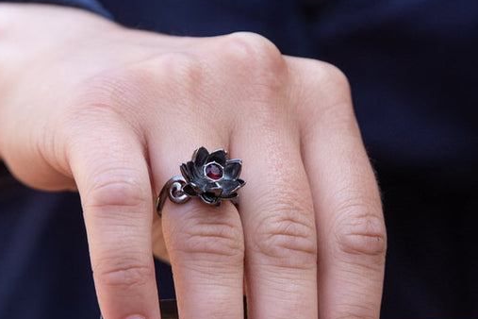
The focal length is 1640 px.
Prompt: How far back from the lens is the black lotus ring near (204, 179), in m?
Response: 0.338 meters from the camera.

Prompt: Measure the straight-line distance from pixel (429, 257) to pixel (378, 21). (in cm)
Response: Looks like 10.0 centimeters.

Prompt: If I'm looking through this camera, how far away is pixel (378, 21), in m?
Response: Roughly 0.559 meters.

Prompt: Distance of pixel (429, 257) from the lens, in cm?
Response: The depth is 61.2 centimeters.

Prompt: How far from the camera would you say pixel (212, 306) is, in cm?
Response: Around 33.8 centimeters.

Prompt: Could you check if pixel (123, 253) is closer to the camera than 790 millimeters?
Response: Yes

